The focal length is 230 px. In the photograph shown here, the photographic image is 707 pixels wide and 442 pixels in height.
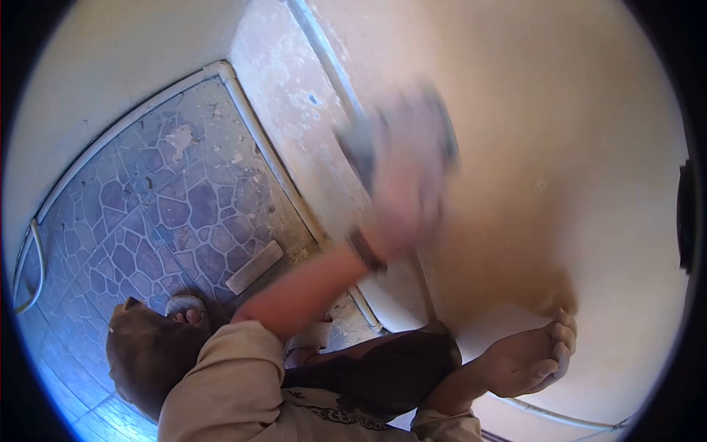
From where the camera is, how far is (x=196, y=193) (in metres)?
0.375

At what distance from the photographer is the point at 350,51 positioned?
0.175m

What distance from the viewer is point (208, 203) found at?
1.289ft

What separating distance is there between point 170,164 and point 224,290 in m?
0.291

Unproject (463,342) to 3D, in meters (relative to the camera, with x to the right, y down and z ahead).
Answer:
(0.203, 0.221, 0.318)

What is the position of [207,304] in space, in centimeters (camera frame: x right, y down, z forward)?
(-31.4, 19.3, 40.5)

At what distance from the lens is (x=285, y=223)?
0.496m

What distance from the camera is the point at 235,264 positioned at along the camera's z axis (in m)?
0.439

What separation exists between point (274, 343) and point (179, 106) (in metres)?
0.459

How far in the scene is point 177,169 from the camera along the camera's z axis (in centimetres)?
34.5

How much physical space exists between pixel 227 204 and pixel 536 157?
48.6 centimetres

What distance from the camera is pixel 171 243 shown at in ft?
1.158

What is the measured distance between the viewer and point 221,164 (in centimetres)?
39.8

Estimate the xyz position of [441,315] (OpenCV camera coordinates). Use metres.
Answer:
(0.158, 0.166, 0.336)

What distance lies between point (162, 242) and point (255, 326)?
0.303m

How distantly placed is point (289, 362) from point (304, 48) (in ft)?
2.174

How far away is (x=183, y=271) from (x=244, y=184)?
23.2 cm

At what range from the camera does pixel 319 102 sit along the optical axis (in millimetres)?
257
